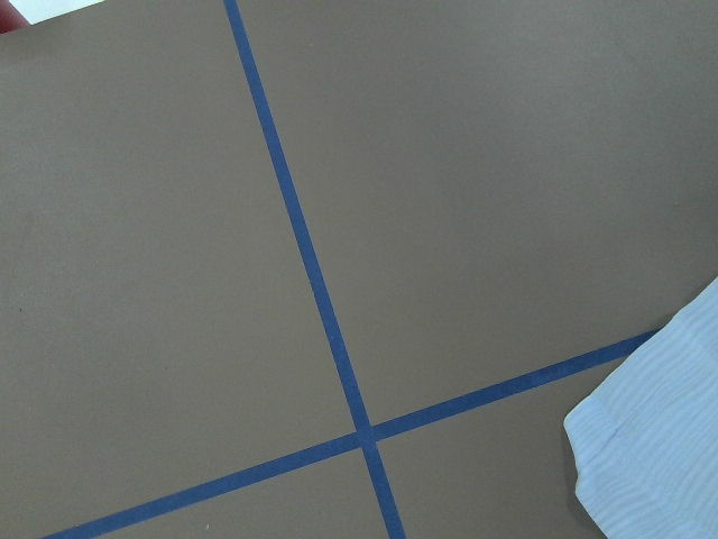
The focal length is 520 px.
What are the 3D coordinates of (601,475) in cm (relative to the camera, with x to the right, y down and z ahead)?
(15.0, 12.6, 32.3)

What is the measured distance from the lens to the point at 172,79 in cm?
41.5

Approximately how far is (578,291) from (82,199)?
0.368m

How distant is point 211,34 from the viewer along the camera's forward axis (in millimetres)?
423

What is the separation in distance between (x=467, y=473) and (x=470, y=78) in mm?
287

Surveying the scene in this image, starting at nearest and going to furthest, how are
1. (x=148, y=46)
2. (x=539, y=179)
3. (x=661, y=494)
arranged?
(x=661, y=494), (x=539, y=179), (x=148, y=46)

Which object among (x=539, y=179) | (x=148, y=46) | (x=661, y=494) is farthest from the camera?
(x=148, y=46)

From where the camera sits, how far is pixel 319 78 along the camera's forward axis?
0.408m

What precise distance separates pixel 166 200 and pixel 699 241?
0.383m

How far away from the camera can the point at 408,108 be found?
398mm

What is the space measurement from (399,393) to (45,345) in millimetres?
251

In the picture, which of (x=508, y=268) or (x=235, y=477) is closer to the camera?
(x=235, y=477)

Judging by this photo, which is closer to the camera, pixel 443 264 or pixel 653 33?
pixel 443 264

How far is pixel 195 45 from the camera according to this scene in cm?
42.1

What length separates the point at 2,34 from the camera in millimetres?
434

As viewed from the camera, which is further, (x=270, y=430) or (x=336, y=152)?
(x=336, y=152)

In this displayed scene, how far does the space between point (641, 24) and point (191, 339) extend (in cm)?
41.6

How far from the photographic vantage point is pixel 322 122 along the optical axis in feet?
1.308

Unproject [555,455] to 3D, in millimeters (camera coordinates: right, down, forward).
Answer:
(126, 117, 335)

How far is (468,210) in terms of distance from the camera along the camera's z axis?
37.6cm

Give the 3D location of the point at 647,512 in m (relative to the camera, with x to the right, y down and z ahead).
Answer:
(0.177, 0.147, 0.318)

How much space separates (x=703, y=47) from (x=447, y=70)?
197 mm

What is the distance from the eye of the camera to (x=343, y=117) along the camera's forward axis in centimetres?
39.9
